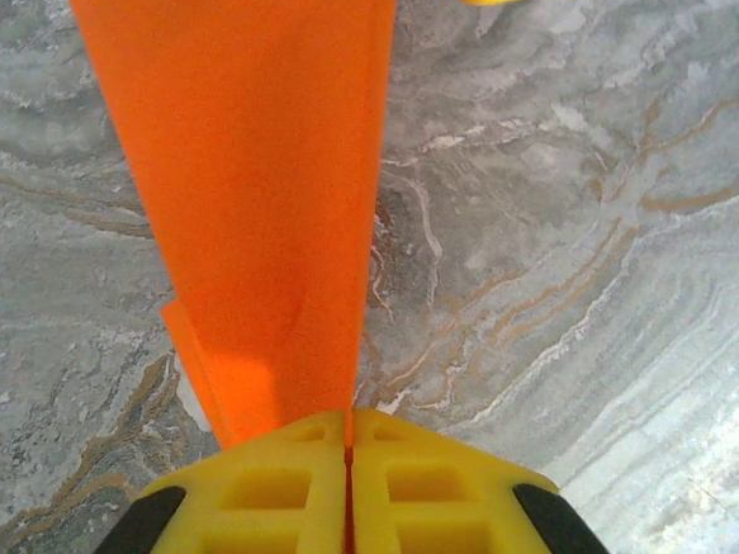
- Compute the up-down displacement of the orange paper at (259, 174) from the gripper's pointing axis in the gripper's frame. Report lengths in metres.
= 0.037 up
- fingertips to the orange paper at (259, 174), forward component along the tool axis only, in metres? Leave out the unit.
= 0.047
- Does the end effector need a leftward or rightward shift to align with the orange paper at (259, 174)?
= left
